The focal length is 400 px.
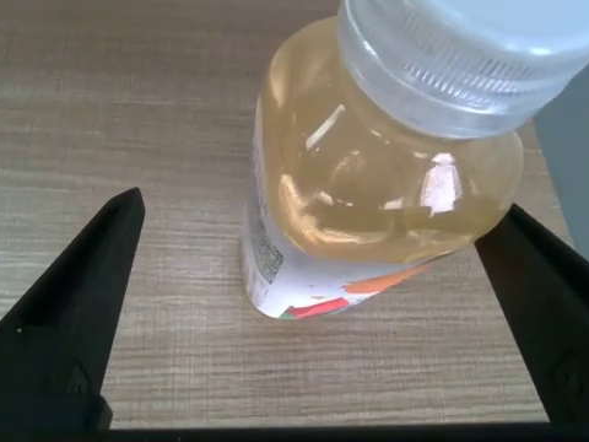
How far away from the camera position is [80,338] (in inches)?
3.06

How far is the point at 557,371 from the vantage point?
0.085 m

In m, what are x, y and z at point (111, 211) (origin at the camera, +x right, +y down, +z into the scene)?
(-0.047, -0.002, 0.101)

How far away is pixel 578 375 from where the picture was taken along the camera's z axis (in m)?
0.080

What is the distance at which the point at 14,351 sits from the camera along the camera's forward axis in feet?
0.218

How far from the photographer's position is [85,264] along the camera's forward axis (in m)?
0.086

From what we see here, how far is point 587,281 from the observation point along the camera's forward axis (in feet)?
0.275

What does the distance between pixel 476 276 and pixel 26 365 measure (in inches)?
9.07

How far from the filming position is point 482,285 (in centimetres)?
23.8

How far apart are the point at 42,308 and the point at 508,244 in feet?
0.345

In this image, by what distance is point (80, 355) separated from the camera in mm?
78

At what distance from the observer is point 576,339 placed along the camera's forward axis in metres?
0.080

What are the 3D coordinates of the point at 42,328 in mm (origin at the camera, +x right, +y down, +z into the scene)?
(-47, 20, 72)

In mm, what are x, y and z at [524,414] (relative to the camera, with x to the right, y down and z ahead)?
(120, 101, 217)
